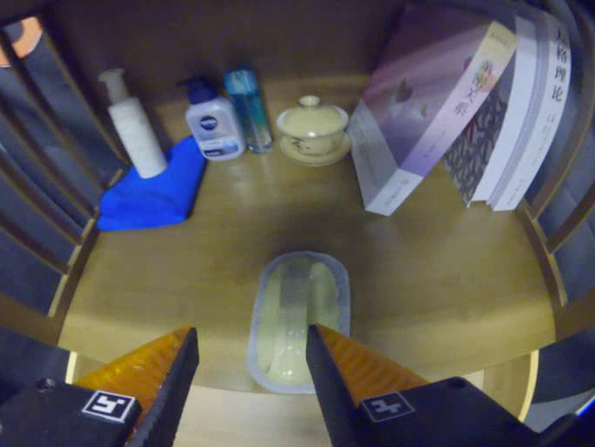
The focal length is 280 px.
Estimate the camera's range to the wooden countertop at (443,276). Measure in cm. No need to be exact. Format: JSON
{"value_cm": 23}
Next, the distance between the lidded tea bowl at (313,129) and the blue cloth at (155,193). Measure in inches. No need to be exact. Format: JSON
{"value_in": 8}
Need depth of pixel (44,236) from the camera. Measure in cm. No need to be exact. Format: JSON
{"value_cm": 22}
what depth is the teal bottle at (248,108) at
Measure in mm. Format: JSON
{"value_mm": 299}
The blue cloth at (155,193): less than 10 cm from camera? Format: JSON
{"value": false}
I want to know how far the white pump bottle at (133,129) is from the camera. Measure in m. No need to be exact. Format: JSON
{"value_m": 0.29}
